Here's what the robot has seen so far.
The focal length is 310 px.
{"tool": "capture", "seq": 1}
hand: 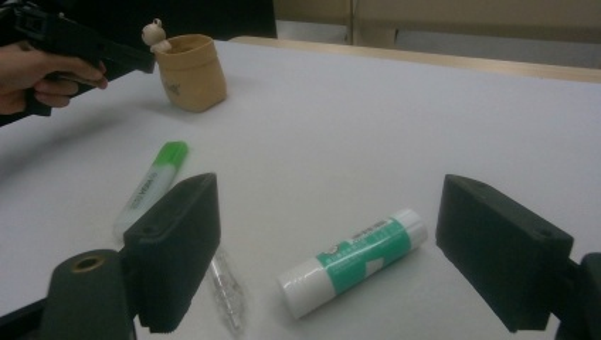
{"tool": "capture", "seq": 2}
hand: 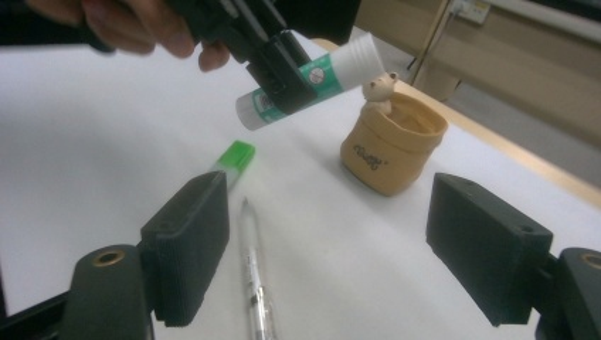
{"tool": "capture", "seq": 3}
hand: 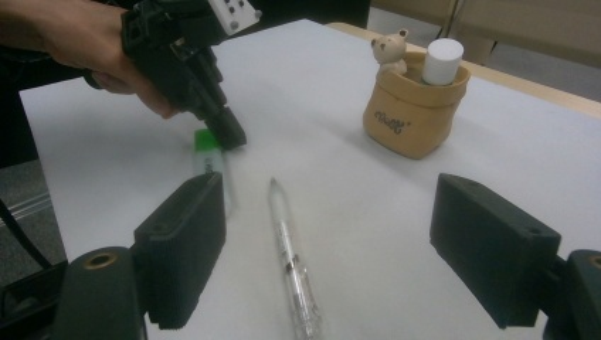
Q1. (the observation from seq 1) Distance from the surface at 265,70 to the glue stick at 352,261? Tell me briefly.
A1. approx 37.7 cm

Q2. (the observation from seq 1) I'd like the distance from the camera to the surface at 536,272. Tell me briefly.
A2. It's 6.4 cm away.

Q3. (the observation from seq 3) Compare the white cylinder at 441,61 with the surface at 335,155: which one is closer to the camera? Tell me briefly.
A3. The white cylinder at 441,61 is the nearer one.

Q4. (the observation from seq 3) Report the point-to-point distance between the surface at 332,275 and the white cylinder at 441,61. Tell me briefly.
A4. The distance is about 17.6 cm.

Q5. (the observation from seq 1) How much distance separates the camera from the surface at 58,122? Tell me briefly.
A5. Approximately 41.4 cm.

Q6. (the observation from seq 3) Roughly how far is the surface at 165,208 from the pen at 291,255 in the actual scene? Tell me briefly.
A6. About 14.4 cm apart.

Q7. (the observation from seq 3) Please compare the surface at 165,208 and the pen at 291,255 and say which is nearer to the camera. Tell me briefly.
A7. It looks like the surface at 165,208 is nearer.

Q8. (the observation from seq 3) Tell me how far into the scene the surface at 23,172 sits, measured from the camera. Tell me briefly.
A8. 131.7 cm, roughly.

